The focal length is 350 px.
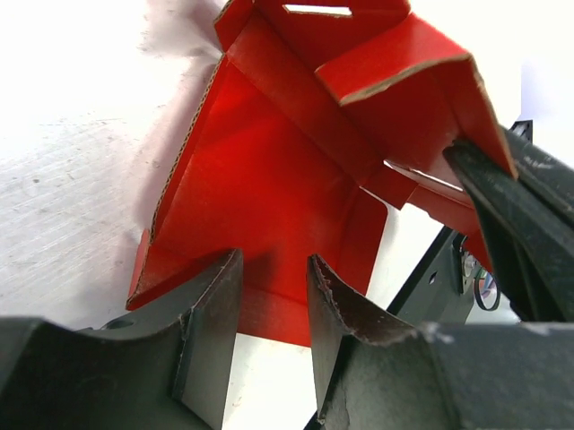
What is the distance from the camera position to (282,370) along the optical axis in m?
0.185

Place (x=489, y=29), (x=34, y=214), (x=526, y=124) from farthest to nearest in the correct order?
(x=526, y=124) → (x=489, y=29) → (x=34, y=214)

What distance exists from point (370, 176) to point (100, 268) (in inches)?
6.38

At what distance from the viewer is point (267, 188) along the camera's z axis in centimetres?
16.7

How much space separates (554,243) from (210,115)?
0.125m

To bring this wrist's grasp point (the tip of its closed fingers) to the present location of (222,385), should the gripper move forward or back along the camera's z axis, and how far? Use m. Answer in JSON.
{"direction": "back", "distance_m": 0.040}

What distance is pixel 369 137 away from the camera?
0.640 ft

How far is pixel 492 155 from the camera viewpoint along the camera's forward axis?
0.114 m

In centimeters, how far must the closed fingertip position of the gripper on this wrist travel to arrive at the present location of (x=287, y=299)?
4.4

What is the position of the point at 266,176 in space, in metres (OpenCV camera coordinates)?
(-0.009, -0.020, 0.165)

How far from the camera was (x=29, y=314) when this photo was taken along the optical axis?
0.100 metres

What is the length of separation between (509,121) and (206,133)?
0.541m

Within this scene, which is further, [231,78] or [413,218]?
[413,218]

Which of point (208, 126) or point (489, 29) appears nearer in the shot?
point (208, 126)

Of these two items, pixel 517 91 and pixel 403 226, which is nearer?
pixel 403 226

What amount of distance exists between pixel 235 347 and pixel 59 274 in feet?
0.270

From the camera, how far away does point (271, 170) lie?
0.167 metres

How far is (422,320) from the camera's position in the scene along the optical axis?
0.327m

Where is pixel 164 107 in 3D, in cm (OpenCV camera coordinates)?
(-4.3, -4.0, 12.6)

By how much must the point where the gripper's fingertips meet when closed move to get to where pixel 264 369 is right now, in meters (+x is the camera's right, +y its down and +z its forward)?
(-0.005, 0.058, 0.025)

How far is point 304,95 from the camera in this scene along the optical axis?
0.557 feet

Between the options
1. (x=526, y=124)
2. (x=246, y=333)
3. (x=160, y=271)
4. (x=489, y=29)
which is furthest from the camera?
(x=526, y=124)

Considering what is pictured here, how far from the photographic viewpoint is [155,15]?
120mm

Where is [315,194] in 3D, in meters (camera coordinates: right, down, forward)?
(0.016, -0.013, 0.192)

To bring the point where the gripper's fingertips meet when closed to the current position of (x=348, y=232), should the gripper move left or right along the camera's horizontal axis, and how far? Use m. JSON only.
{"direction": "right", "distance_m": 0.044}

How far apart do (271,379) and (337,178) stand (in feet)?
0.376

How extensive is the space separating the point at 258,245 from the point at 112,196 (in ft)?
0.232
